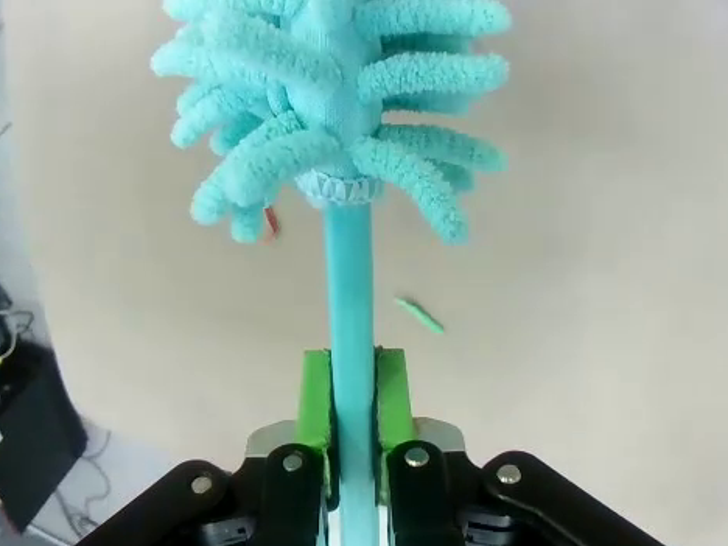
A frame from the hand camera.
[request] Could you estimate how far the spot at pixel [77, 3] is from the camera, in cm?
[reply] roughly 23.4 cm
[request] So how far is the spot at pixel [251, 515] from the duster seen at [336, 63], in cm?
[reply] roughly 8.3 cm
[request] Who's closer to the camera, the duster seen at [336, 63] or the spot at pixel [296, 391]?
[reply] the duster seen at [336, 63]
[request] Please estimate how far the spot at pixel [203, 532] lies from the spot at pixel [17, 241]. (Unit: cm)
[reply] roughly 178.5 cm
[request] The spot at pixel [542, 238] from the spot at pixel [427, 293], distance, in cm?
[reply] roughly 6.2 cm
